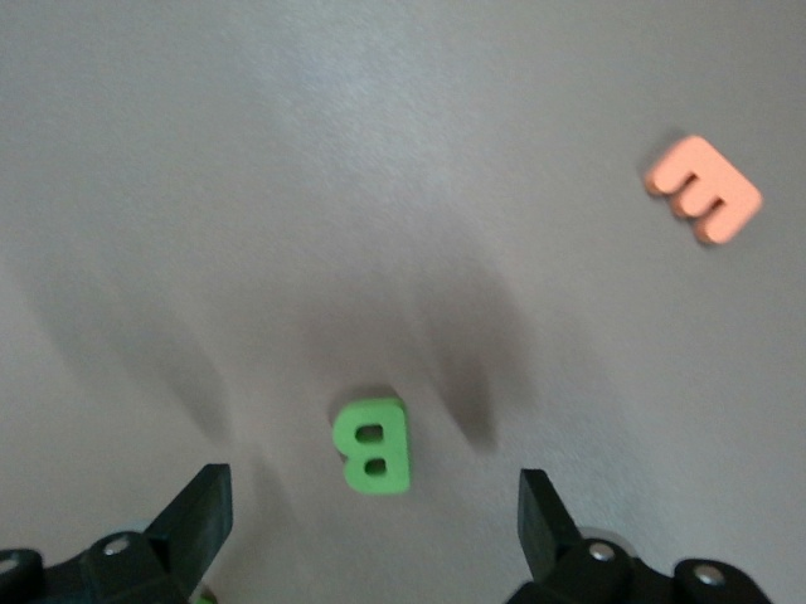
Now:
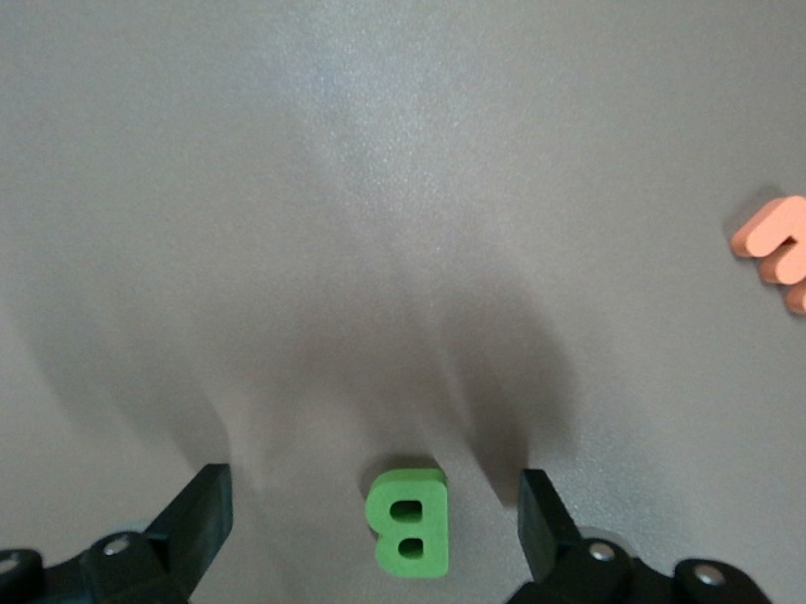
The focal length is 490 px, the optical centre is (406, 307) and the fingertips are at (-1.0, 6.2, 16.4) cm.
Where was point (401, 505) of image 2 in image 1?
[364, 429]
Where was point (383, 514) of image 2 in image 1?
[349, 437]
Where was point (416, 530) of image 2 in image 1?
[379, 451]
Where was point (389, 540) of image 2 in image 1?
[355, 461]
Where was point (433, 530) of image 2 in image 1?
[394, 451]
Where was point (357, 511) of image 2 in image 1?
[325, 437]
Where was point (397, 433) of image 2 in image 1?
[361, 369]
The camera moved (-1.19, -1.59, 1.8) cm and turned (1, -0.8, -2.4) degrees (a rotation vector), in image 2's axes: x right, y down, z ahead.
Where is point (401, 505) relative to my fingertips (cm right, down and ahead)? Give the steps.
Same point in image 1: (364, 429)
Lens distortion: small
Corrected for the turn = (364, 429) rotated by (-1, 0.8, 2.4) degrees = (365, 436)
Disparity in y = 436 - 505 = -69 px
Pixels from centre = 436 - 307 = 129 px
Depth = (focal length × move down - pixels from centre × move ahead) / disparity = (490 × (-1.59) - 129 × 1.8) / (-69) = (-779.1 - 232.2) / (-69) = -1011.3 / (-69) = 14.7 cm
Right of the camera = (x - centre x) × depth / focal length = (401 - 406) × 14.7 / 490 = -0.1 cm
Down from the camera = (y - centre y) × depth / focal length = (505 - 307) × 14.7 / 490 = 5.9 cm
From the fingertips = (right, down, depth) - fingertips = (-0.1, 5.9, 14.7) - (-1.0, 6.2, 16.4) = (0.9, -0.3, -1.7) cm
Between the fingers? yes
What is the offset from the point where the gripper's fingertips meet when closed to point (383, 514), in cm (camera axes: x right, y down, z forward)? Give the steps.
Same point in image 1: (349, 437)
Lens distortion: small
Corrected for the turn = (349, 437) rotated by (-1, 0.8, 2.4) degrees = (350, 444)
Disparity in y = 444 - 514 = -70 px
Pixels from centre = 444 - 307 = 137 px
Depth = (focal length × move down - pixels from centre × move ahead) / disparity = (490 × (-1.59) - 137 × 1.8) / (-70) = (-779.1 - 246.6) / (-70) = -1025.7 / (-70) = 14.7 cm
Right of the camera = (x - centre x) × depth / focal length = (383 - 406) × 14.7 / 490 = -0.7 cm
Down from the camera = (y - centre y) × depth / focal length = (514 - 307) × 14.7 / 490 = 6.2 cm
From the fingertips = (right, down, depth) - fingertips = (-0.7, 6.2, 14.7) - (-1.0, 6.2, 16.4) = (0.3, 0.0, -1.7) cm
Between the fingers? yes
